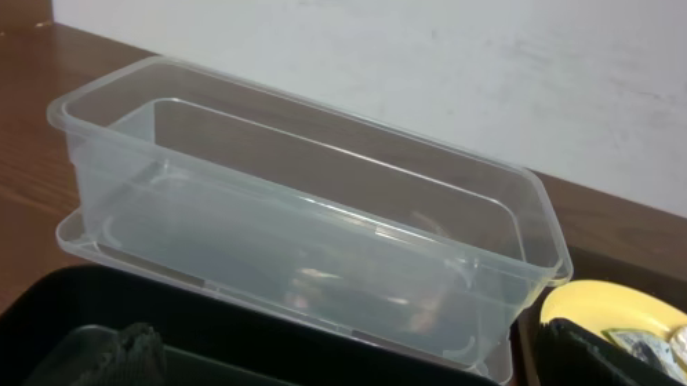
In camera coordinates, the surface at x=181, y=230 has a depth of 293 mm.
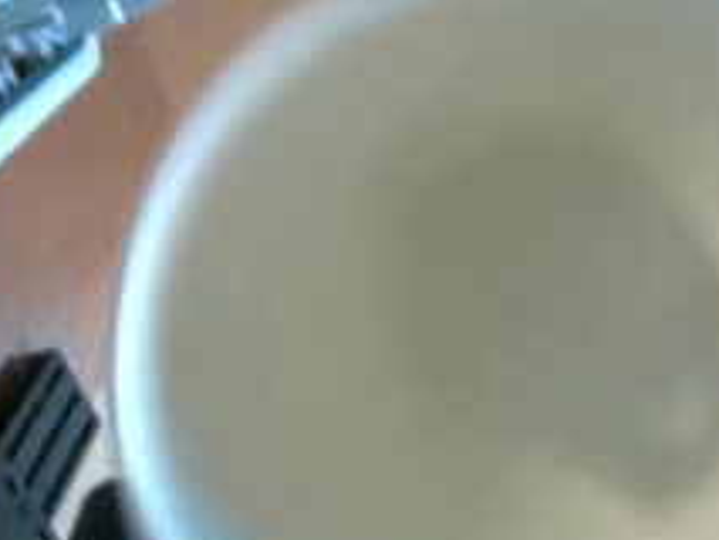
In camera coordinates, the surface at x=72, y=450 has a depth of 632 mm.
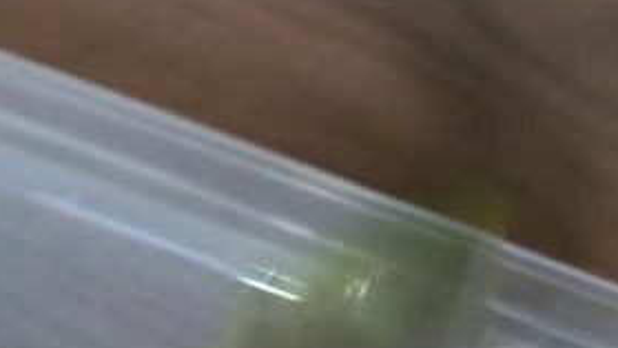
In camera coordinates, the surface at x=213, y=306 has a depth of 249 mm.
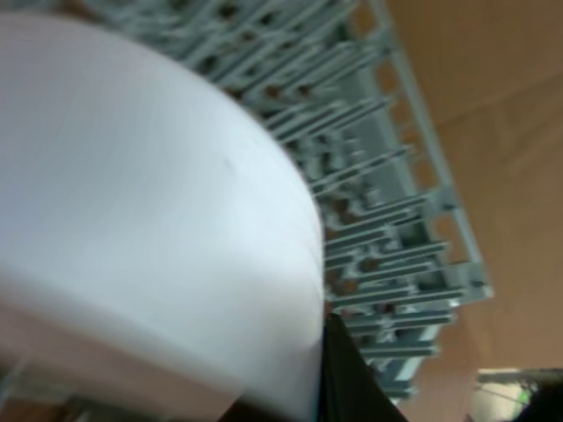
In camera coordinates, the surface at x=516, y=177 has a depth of 498 mm.
